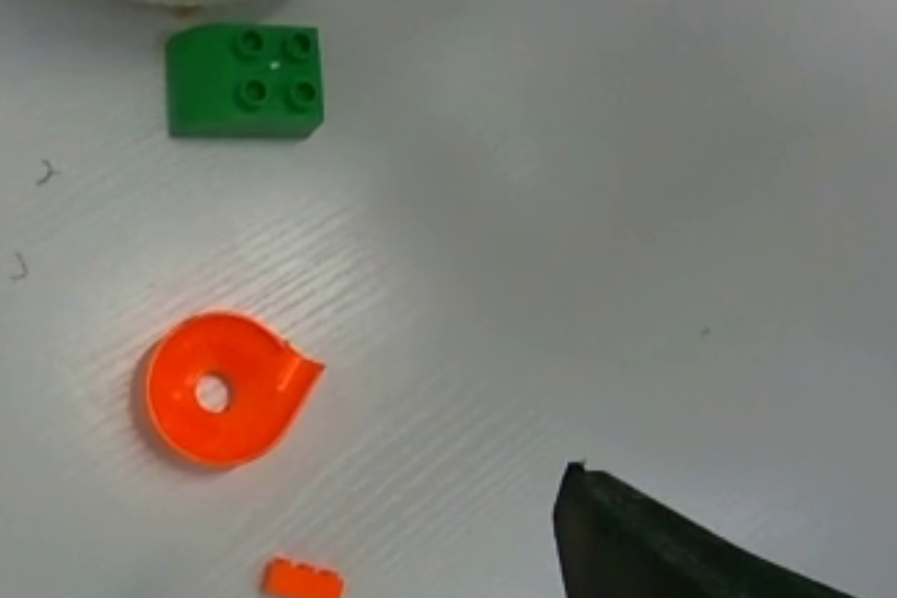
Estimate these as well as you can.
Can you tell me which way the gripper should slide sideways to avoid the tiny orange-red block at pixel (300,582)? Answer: Left.
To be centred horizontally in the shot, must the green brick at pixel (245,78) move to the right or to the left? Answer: Right.
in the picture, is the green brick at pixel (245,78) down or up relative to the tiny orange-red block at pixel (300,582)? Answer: Up.
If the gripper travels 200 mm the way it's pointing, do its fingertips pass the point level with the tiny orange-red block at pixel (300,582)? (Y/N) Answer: Y.
